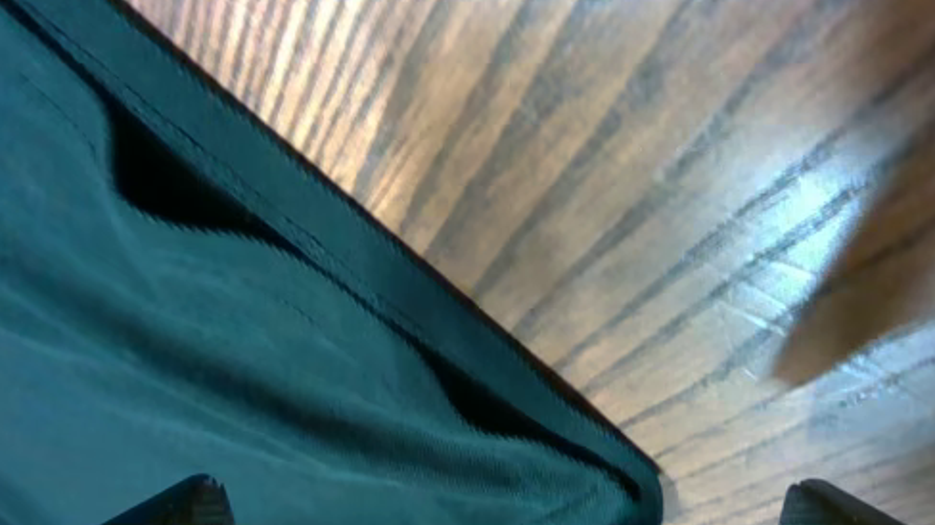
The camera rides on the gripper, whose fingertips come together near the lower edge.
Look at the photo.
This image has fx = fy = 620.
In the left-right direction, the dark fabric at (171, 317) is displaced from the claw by 8.3 cm to the left.
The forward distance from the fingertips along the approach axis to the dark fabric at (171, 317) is 6.5 cm.
